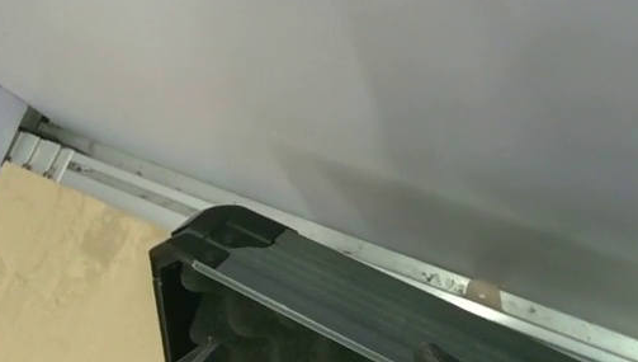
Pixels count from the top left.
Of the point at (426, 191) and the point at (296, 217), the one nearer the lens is the point at (426, 191).
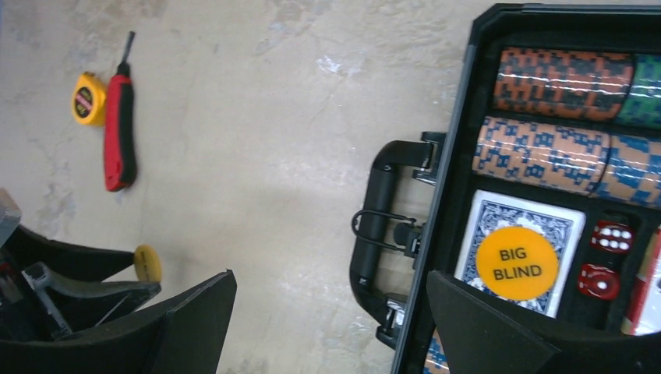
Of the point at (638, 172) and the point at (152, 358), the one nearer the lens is the point at (152, 358).
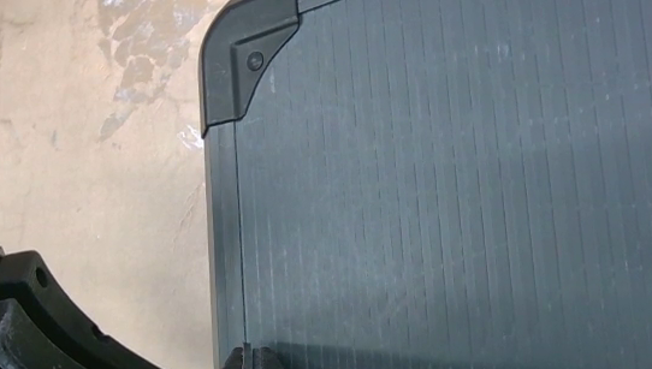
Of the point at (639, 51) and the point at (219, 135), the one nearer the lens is the point at (639, 51).
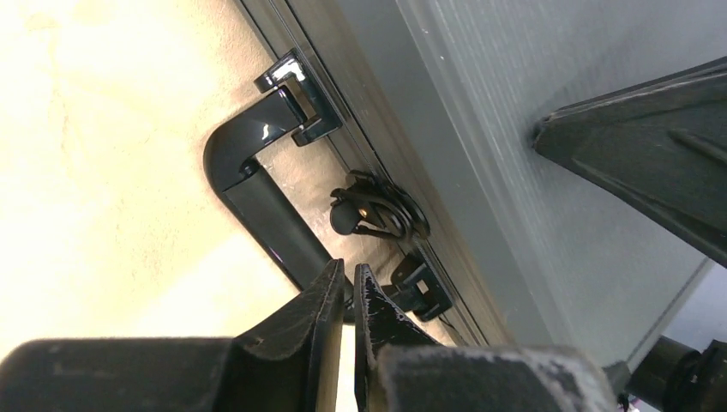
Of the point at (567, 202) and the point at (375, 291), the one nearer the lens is the point at (375, 291).
